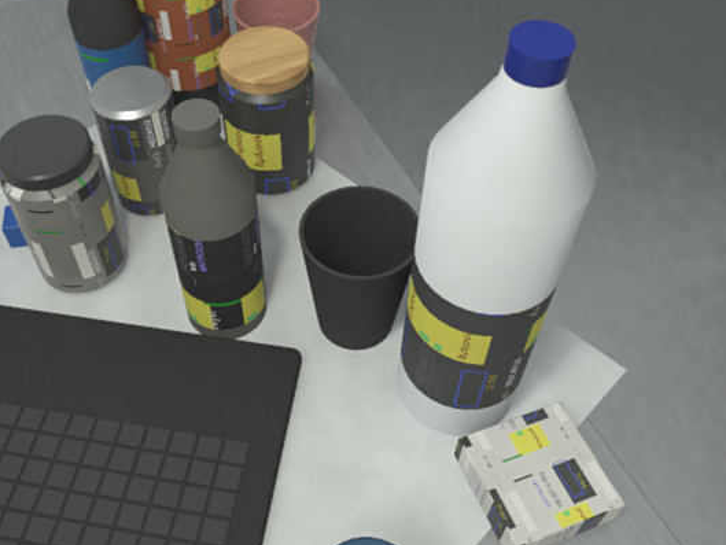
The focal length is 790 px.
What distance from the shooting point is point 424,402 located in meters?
0.566

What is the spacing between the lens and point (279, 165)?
0.688 metres

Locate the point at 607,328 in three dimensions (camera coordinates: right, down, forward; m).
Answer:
(0.498, 0.115, 1.669)

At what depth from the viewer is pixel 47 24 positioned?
87.5 cm

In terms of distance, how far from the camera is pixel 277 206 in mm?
715

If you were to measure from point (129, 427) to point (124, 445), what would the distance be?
0.044 ft

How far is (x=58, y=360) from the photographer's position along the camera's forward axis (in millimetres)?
595

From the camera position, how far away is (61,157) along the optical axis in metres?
0.552

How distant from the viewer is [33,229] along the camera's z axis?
1.904 feet

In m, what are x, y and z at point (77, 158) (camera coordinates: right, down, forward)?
(-0.203, -0.081, 0.552)

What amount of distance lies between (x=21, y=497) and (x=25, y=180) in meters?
0.218

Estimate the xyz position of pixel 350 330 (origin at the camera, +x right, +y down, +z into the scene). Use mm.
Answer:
(-10, 43, 596)

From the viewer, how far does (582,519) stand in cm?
52.3

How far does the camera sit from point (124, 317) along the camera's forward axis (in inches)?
25.01
